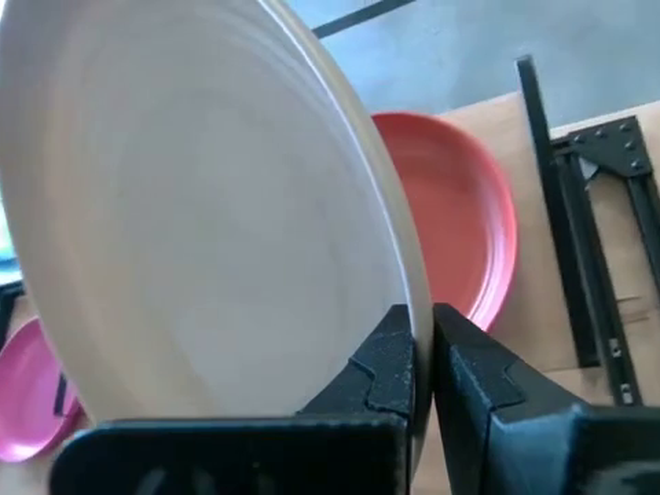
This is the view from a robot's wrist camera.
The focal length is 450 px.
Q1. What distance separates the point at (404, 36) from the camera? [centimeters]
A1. Depth: 174.2 centimeters.

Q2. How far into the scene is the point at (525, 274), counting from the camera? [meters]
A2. Looks like 0.271 meters.

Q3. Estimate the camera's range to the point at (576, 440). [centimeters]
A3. 3.8 centimeters, roughly.

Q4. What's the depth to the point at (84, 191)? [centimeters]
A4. 19.0 centimeters.

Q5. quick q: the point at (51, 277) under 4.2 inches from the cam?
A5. nope

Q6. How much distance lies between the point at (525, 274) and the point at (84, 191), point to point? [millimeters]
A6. Best guess: 240 millimeters.

